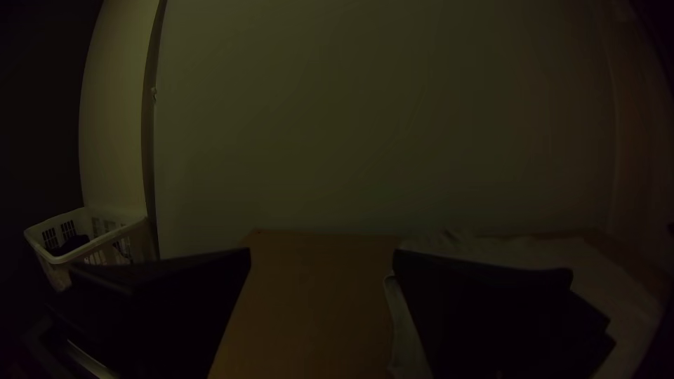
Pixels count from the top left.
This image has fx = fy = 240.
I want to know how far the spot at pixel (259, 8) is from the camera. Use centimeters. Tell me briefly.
Measured from the camera, the spot at pixel (259, 8) is 52.3 centimeters away.

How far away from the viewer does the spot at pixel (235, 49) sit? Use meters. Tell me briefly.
From the viewpoint of this photo, the spot at pixel (235, 49) is 0.551 meters away.

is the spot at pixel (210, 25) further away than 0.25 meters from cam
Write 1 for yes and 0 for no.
1

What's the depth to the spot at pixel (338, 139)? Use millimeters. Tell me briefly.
Seen from the camera, the spot at pixel (338, 139) lies at a depth of 570 millimeters.

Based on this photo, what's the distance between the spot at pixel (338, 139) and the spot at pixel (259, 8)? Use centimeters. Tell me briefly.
The distance from the spot at pixel (338, 139) to the spot at pixel (259, 8) is 45.0 centimeters.

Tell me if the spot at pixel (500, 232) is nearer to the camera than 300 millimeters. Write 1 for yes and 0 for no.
0

